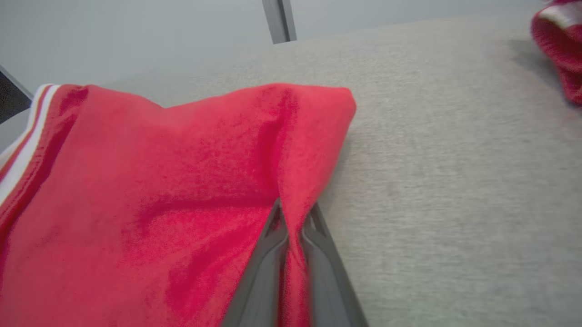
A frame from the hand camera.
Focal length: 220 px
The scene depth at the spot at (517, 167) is 103 mm.
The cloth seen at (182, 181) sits 110 mm from the camera.
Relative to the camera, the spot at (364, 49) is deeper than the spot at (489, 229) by 128 mm.
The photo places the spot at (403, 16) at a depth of 506 mm.
